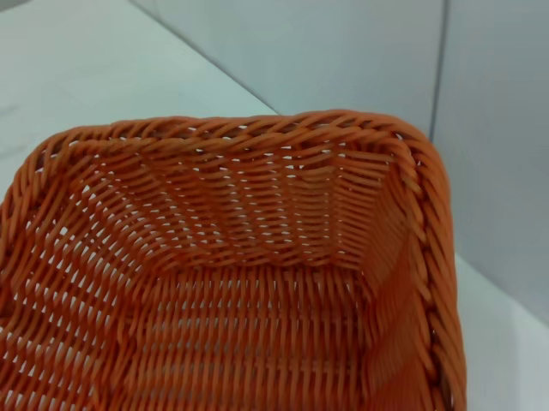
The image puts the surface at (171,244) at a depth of 346 mm.
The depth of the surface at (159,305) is 341 mm.
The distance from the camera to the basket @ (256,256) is 346 mm.
